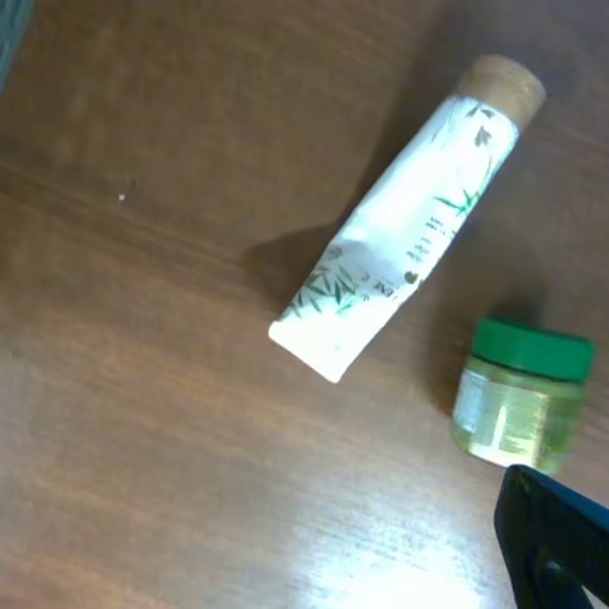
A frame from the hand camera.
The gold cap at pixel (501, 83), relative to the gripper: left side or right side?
Confirmed: right.
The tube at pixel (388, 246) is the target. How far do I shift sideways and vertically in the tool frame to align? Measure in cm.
The gripper should go 10cm right and 4cm down.
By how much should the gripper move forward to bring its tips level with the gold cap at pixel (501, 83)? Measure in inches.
10in more.
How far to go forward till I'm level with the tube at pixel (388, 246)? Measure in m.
About 0.25m, forward only.
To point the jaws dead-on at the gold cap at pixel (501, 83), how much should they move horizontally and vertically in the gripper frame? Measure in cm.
Go 15cm right and 5cm up.
